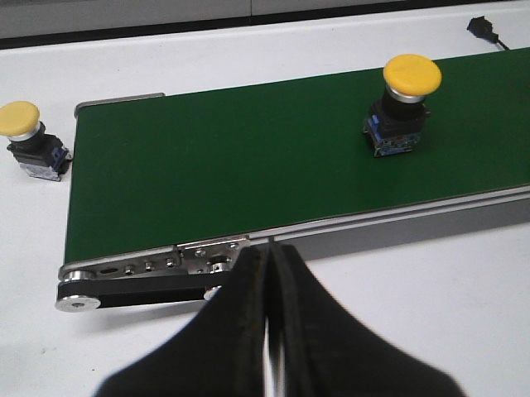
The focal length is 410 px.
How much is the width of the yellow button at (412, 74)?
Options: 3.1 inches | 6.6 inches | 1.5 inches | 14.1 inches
1.5 inches
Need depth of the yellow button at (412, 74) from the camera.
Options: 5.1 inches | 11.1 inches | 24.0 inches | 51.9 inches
11.1 inches
